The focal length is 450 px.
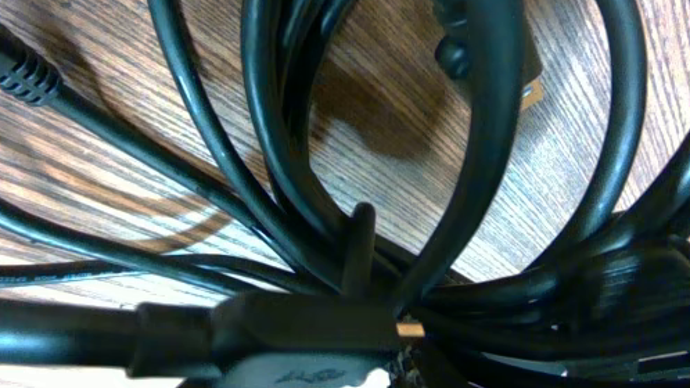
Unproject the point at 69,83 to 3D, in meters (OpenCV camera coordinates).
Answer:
(-0.062, -0.025, 0.098)

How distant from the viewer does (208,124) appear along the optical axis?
0.340 ft

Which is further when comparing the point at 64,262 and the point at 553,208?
the point at 553,208

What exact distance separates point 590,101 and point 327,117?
0.094 metres

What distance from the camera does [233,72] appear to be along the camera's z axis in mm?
108

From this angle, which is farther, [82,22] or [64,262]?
[64,262]

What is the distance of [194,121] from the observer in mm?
104

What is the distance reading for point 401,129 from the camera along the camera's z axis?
137 millimetres

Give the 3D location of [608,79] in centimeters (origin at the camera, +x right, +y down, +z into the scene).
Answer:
(8.7, -3.8, 14.9)

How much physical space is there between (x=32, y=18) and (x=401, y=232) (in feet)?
0.425

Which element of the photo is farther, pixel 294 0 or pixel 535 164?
pixel 535 164

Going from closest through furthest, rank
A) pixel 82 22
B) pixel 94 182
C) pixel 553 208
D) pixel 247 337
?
pixel 247 337 < pixel 82 22 < pixel 94 182 < pixel 553 208

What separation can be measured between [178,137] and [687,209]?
0.372ft

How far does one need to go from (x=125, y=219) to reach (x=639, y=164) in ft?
0.646

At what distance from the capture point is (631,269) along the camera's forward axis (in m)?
0.084

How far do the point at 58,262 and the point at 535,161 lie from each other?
0.163 metres

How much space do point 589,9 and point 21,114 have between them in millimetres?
150

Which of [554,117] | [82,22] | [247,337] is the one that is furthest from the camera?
[554,117]

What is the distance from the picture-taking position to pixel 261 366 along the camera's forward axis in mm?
63

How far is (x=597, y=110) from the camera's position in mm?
158

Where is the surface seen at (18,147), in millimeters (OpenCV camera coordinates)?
(-78, -11, 104)

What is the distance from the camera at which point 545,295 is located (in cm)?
9.6

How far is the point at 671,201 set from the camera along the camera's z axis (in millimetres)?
83
